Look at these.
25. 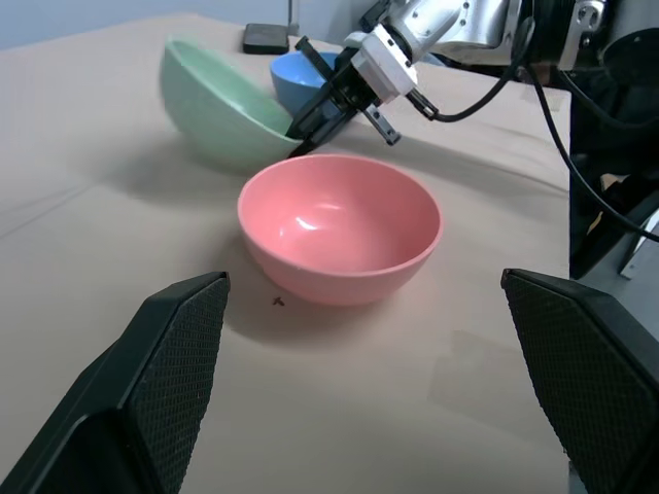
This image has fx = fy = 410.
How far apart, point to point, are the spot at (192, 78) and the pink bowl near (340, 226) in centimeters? 15.1 cm
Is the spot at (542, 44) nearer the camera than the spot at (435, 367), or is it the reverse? The spot at (435, 367)
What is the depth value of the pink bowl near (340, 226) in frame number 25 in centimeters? 31.8 cm
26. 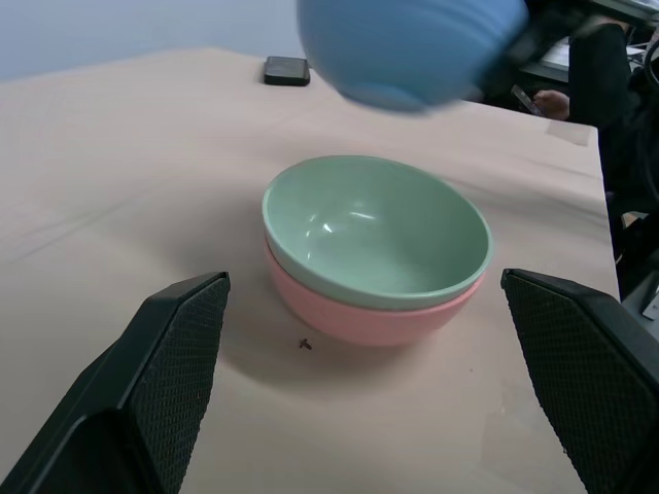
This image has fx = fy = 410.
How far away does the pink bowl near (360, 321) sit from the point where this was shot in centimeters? 20.2 cm
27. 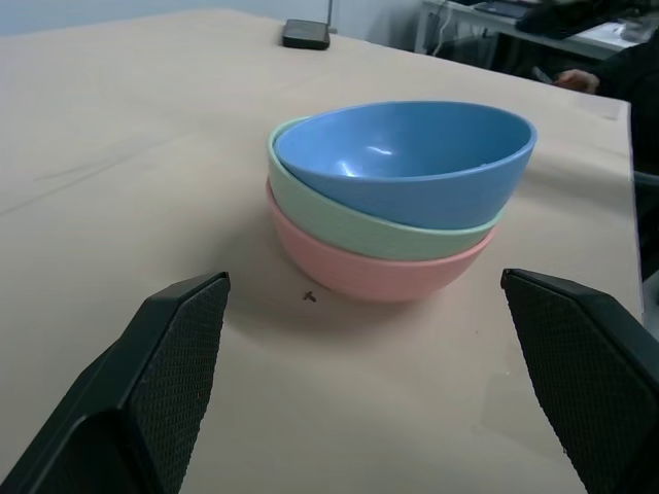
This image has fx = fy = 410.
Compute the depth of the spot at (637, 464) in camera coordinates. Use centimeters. 6.1 cm
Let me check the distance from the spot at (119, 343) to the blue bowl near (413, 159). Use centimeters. 25.3 cm
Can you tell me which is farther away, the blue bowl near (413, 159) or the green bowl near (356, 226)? The blue bowl
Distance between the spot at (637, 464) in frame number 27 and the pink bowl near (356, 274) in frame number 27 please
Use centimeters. 15.3 cm
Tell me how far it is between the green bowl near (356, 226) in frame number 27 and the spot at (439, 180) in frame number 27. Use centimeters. 4.2 cm
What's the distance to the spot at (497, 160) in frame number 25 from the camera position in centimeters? 43.6 cm
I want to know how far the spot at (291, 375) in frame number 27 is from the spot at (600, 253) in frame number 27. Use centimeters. 27.2 cm
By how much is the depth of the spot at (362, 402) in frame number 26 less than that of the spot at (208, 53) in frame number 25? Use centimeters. 14.3 cm
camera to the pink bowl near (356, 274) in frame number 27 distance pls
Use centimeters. 20.9 cm
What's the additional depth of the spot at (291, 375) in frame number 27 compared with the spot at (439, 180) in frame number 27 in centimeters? 3.3 cm
